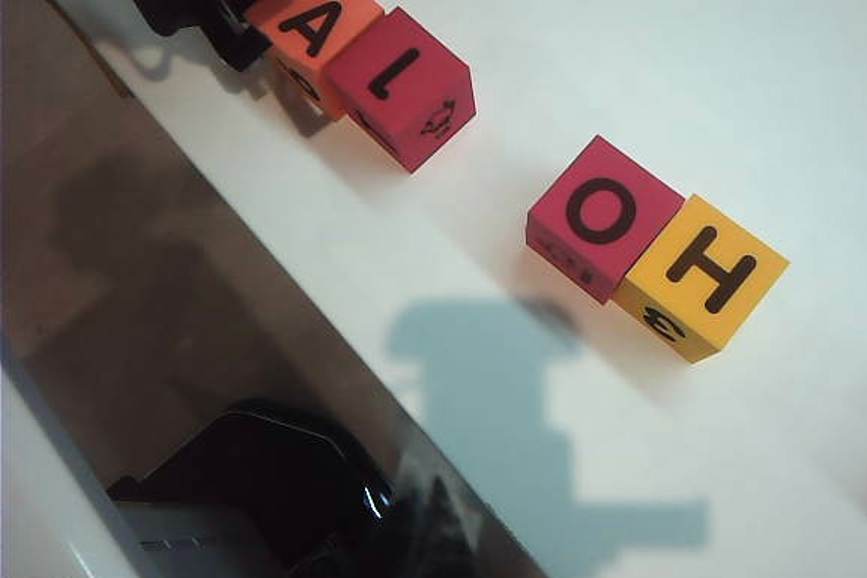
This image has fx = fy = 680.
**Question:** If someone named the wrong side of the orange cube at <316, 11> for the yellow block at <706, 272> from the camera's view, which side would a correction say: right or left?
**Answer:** Right.

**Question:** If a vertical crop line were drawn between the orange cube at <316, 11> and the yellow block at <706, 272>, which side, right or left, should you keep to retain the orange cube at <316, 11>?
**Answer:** Left.

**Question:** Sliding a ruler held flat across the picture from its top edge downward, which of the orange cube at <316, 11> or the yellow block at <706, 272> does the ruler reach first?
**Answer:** The orange cube.

